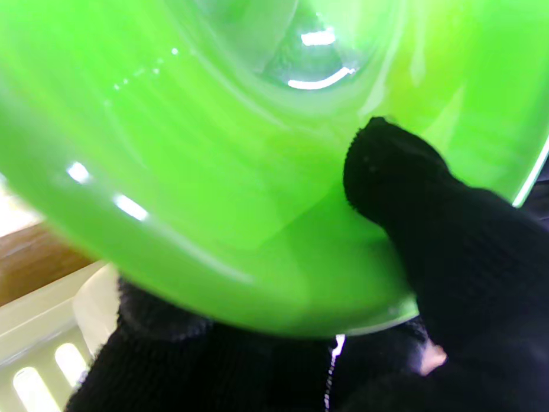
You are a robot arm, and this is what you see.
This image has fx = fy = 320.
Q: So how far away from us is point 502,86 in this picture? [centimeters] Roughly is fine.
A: ~15 cm
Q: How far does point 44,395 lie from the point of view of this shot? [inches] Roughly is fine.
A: ~7 in
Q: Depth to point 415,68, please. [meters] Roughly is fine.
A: ~0.15 m
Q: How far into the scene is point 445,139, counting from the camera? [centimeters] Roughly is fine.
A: ~15 cm
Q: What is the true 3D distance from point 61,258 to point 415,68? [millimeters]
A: ~273 mm
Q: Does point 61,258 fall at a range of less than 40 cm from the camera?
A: yep
